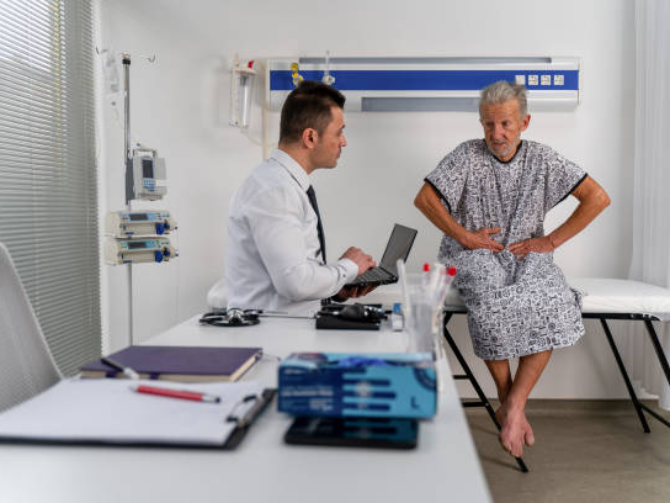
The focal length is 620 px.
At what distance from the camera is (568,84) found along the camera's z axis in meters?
3.01

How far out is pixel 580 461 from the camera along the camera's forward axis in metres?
2.57

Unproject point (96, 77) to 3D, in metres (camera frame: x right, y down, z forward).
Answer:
(-1.23, -0.90, 3.22)

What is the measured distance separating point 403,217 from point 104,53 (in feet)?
5.34

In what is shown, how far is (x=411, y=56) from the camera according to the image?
3.09 meters

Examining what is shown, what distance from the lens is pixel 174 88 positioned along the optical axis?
10.6 ft

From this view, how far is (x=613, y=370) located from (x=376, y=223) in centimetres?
147

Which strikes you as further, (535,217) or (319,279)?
(535,217)

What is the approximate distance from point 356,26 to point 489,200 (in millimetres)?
1261

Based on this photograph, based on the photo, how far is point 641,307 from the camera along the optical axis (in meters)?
2.41

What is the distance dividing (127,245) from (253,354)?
1.80 m

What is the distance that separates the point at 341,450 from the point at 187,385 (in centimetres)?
30

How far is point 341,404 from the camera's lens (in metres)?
0.75

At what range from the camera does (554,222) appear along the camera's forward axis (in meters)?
3.12

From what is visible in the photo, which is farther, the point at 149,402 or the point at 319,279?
the point at 319,279

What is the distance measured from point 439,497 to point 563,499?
1.90 metres

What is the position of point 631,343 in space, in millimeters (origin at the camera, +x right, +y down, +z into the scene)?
(1490, 461, 3063)

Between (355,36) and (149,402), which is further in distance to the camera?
(355,36)

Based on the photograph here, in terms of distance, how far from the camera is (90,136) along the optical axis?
3.17 meters

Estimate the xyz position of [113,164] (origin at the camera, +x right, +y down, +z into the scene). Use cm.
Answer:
(-117, -46, 328)

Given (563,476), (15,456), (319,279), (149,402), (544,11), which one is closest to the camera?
(15,456)

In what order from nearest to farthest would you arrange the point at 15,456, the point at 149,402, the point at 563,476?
the point at 15,456 → the point at 149,402 → the point at 563,476

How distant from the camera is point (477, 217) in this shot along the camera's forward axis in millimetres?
2526
